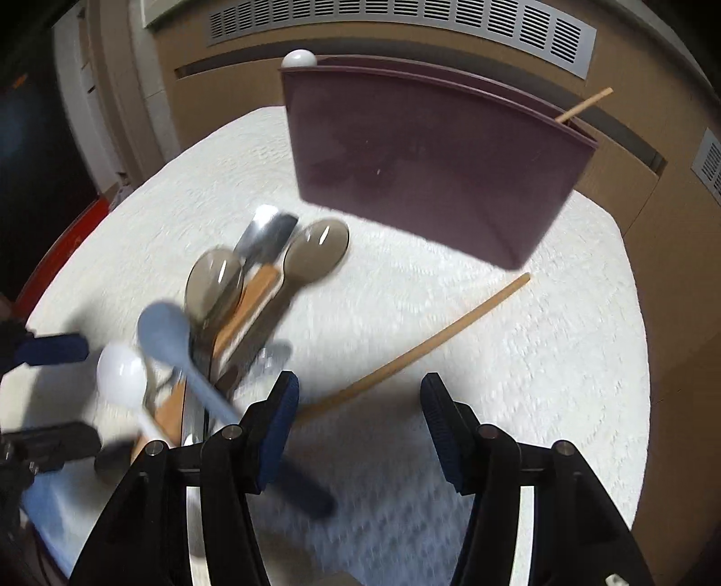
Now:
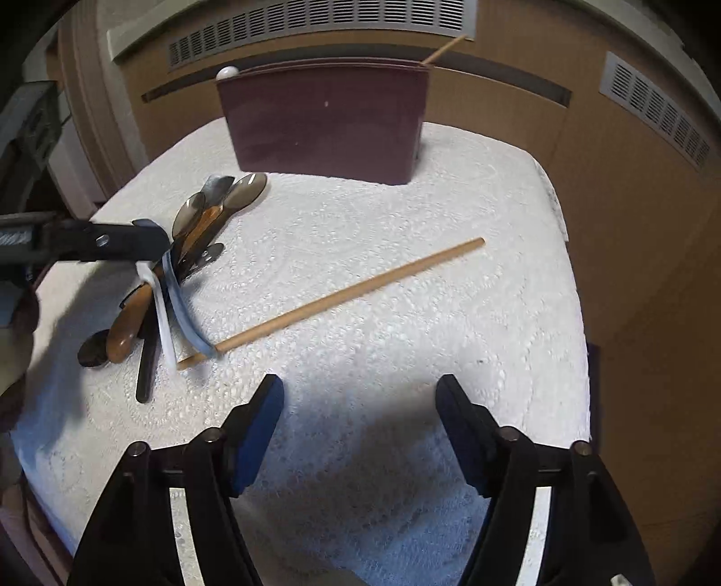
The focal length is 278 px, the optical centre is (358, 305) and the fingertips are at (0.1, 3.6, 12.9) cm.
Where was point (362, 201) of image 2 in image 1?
[476, 298]
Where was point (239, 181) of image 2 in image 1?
[306, 229]
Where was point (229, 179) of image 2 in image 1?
[289, 219]
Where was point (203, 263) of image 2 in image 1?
[263, 375]
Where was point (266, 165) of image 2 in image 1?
[338, 199]
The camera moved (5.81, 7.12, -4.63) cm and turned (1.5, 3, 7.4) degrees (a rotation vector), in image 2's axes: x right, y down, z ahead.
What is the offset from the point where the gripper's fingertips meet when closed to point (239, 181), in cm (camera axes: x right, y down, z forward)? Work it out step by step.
Same point in image 1: (306, 229)
Lens distortion: too large to triangulate
Estimated depth ≈ 20.4 cm
Right of the camera ≈ -10.1 cm
Down from the camera ≈ -10.6 cm
Offset = (right, down, depth) − fingertips = (-10.1, -10.6, 20.4) − (0.1, 3.6, 12.9) = (-10.2, -14.2, 7.5) cm
Is that point where the fingertips would close? no
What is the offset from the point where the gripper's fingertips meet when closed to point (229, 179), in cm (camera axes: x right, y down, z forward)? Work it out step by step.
Same point in image 1: (289, 219)
Lens distortion: too large to triangulate
Estimated depth ≈ 21.3 cm
Right of the camera ≈ -11.7 cm
Down from the camera ≈ -11.5 cm
Offset = (right, down, depth) − fingertips = (-11.7, -11.5, 21.3) − (0.1, 3.6, 12.9) = (-11.8, -15.1, 8.4) cm
Is that point where the fingertips would close? no
